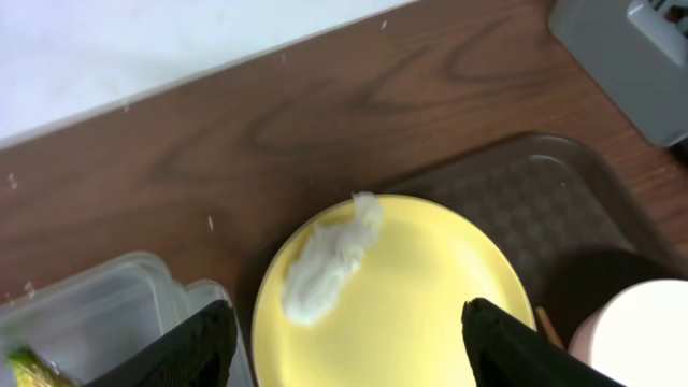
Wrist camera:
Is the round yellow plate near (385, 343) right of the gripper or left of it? right
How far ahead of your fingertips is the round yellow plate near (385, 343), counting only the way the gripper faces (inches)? 4
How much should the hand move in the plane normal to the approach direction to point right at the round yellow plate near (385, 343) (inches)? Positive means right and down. 1, 5
